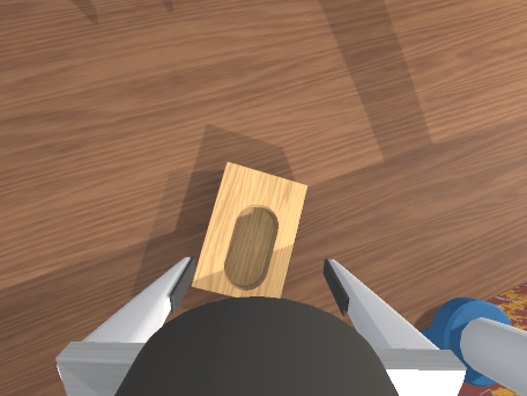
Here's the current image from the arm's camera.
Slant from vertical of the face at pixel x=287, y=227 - 90°
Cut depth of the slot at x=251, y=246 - 2.4 centimetres
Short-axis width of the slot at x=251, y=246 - 4.2 centimetres
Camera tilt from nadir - 13°
